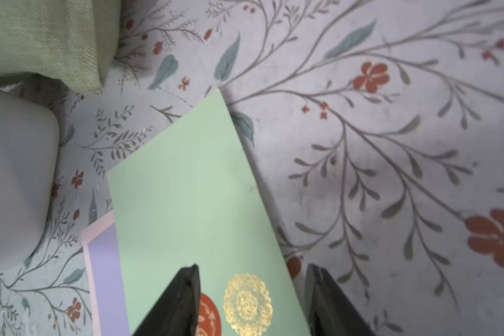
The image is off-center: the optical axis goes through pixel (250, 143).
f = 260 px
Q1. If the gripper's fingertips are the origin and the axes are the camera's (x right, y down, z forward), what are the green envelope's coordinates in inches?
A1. -1.6, -0.5, 2.6

